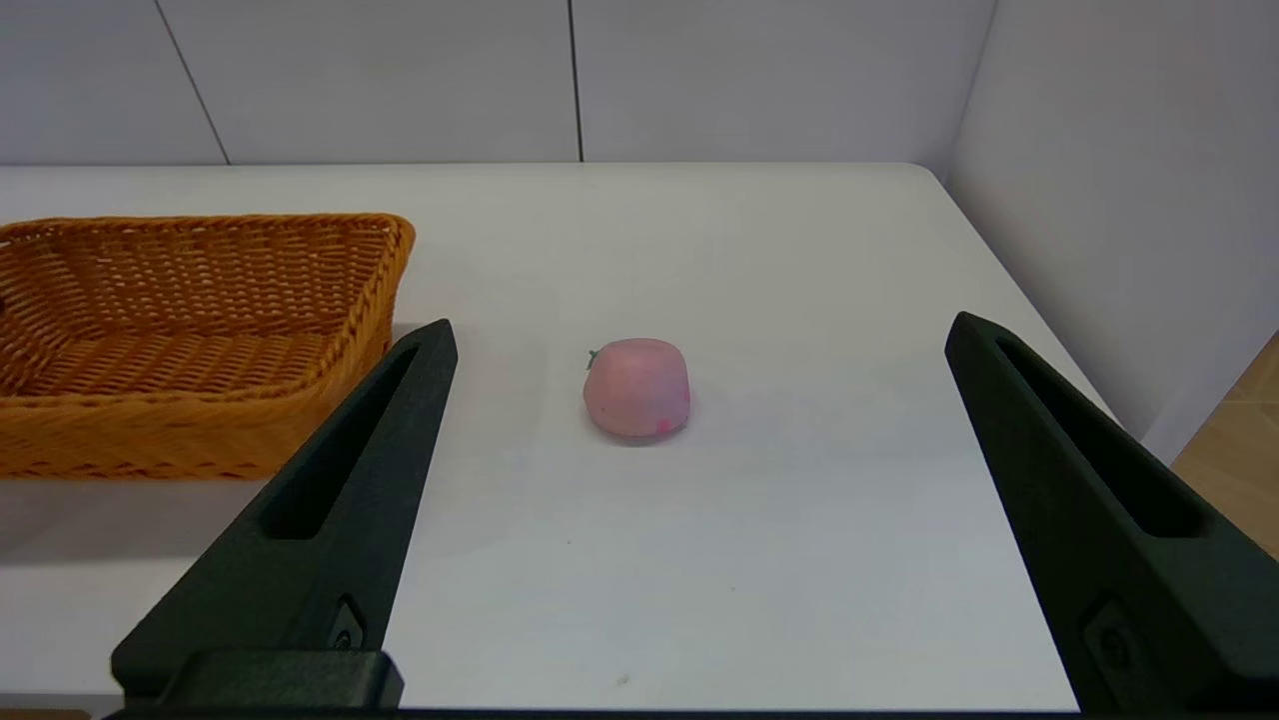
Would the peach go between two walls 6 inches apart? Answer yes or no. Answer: yes
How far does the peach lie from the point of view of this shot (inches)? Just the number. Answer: 15.0
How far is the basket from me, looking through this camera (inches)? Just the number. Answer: 18.8
